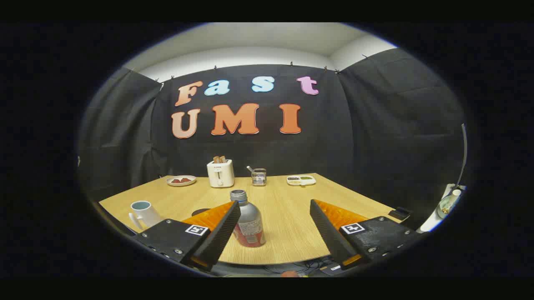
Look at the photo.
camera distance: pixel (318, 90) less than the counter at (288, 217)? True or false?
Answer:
false
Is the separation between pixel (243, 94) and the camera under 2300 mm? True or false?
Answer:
true
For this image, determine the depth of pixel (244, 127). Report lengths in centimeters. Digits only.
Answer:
96.0
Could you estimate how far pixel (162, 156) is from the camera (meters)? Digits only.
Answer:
0.909
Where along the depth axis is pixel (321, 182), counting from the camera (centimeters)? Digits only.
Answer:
75.7
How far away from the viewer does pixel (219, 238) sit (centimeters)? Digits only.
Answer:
7.3
